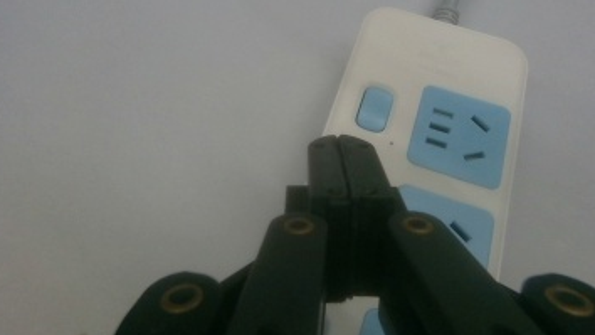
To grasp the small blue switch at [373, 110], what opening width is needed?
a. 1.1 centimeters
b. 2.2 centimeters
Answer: a. 1.1 centimeters
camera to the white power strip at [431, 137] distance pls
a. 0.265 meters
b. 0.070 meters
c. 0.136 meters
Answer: c. 0.136 meters
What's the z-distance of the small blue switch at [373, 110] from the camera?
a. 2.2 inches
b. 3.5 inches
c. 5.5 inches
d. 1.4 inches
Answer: c. 5.5 inches
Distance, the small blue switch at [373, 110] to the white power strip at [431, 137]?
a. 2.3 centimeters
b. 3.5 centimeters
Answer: a. 2.3 centimeters
